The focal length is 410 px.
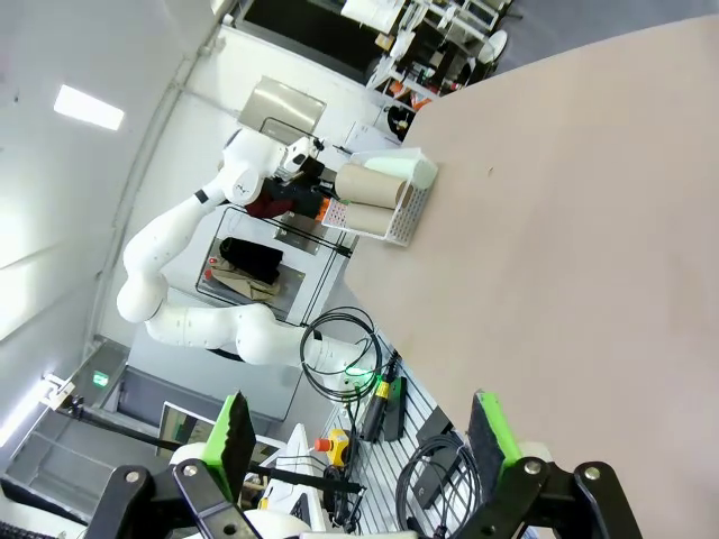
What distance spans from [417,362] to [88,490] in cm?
361.2

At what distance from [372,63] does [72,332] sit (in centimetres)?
422.8

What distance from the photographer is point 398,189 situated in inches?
32.38

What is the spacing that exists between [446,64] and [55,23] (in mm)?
2594

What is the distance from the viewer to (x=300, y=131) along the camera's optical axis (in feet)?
13.323

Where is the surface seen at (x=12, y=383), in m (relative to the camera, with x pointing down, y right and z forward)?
(0.778, -2.700, 2.273)

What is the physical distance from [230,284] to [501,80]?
3.706 m

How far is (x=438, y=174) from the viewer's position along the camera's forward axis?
854mm

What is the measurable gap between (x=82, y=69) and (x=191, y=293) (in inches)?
106.40

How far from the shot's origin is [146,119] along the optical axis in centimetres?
321.0

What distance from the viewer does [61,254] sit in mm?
2599

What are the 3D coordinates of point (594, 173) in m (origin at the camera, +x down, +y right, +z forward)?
(-0.131, 0.279, 0.418)

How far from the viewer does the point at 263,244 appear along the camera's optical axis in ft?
13.966

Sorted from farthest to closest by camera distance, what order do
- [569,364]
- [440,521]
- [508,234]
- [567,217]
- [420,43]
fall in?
[420,43], [440,521], [508,234], [567,217], [569,364]

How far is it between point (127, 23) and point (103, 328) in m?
3.407

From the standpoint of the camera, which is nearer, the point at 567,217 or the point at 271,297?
the point at 567,217

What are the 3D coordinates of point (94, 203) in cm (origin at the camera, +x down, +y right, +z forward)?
(-67.5, -224.3, 290.6)

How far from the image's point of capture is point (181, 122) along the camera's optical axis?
3751 mm

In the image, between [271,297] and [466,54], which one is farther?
[271,297]

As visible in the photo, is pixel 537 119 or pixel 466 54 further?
pixel 466 54

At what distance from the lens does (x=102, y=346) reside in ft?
13.713

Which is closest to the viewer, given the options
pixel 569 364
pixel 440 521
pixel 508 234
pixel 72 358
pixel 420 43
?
pixel 569 364

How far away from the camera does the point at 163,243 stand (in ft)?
2.872
